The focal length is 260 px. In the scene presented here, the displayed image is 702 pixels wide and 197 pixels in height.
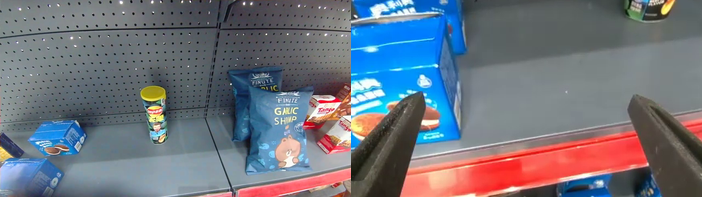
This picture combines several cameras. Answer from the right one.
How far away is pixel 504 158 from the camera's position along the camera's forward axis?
240 millimetres

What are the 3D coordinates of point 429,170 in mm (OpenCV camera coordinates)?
(-87, 65, 227)

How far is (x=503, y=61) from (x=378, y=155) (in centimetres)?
25.9

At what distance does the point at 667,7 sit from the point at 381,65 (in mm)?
368

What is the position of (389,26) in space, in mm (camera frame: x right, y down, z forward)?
(-117, -61, 221)

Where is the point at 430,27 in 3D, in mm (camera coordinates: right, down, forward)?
(-80, -59, 218)

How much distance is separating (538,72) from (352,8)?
0.313 m

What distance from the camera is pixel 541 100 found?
28.1cm

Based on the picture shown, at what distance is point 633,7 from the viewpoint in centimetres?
38.9

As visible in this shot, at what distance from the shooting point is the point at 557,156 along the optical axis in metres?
0.249

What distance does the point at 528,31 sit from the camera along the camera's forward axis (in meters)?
0.378

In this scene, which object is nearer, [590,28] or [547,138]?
[547,138]

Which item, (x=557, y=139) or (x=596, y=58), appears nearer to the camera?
(x=557, y=139)

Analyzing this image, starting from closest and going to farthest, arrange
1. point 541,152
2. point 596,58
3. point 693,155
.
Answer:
point 693,155, point 541,152, point 596,58

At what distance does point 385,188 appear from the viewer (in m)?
0.080

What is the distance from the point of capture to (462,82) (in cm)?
30.3

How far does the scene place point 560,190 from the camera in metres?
0.541

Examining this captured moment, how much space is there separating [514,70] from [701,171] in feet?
0.820

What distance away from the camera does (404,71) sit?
0.186m

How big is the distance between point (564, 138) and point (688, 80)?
15.9cm

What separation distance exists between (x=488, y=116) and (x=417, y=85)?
87 mm

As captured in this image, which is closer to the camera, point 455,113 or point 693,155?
point 693,155

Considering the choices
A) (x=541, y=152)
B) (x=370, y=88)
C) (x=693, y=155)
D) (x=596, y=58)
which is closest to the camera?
(x=693, y=155)
